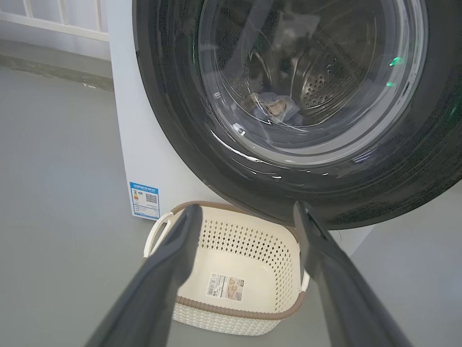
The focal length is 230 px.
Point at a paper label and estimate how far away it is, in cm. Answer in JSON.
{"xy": [226, 286], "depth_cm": 50.4}
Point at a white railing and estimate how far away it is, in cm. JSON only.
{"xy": [27, 20], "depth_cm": 89.3}
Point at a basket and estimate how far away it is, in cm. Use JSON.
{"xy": [248, 251], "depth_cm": 56.7}
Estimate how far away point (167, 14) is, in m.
0.32
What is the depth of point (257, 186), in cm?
42.2
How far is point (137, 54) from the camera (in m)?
0.34
